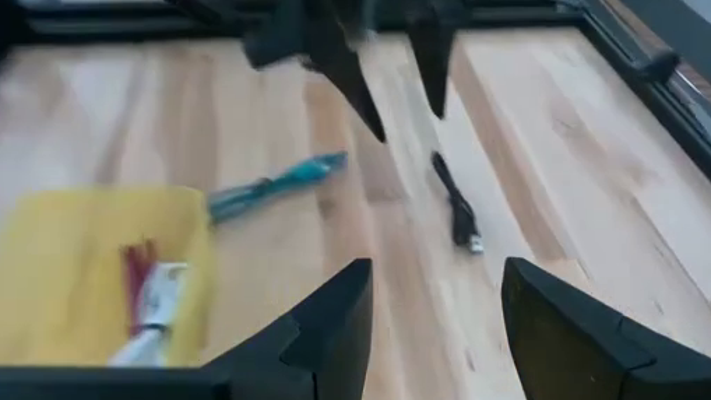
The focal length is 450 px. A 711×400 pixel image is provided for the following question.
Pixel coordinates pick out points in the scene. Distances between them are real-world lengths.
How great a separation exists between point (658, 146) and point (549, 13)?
10.72 inches

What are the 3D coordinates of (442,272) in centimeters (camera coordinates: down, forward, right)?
(5.9, 37.0, 7.2)

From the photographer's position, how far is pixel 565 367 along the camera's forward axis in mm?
74

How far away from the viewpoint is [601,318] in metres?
0.07

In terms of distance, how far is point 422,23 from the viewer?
32.0 cm

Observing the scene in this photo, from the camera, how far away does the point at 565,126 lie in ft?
1.62

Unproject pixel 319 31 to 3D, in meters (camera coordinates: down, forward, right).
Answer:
(-0.103, 0.279, -0.022)

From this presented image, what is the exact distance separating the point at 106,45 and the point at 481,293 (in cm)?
54.3

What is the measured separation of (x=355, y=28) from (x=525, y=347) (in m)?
0.25

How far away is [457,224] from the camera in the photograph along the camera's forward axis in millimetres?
398

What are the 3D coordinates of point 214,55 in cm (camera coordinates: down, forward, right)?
(-18.0, 58.0, -17.4)

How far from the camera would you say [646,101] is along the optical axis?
1.706 feet

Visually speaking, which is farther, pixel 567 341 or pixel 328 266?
pixel 328 266

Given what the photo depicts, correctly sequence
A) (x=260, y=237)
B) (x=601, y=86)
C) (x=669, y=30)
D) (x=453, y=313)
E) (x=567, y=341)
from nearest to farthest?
(x=567, y=341), (x=453, y=313), (x=260, y=237), (x=601, y=86), (x=669, y=30)

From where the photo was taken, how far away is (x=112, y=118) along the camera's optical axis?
0.50m

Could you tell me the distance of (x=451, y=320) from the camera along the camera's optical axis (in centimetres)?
34.1

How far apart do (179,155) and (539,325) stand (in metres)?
0.43

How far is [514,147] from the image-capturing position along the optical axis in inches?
18.53

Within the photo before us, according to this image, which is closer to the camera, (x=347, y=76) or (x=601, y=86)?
(x=347, y=76)

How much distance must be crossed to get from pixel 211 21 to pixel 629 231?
0.54m

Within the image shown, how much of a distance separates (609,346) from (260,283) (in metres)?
0.32

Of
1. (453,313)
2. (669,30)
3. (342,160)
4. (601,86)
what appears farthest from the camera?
(669,30)

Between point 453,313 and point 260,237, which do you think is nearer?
point 453,313
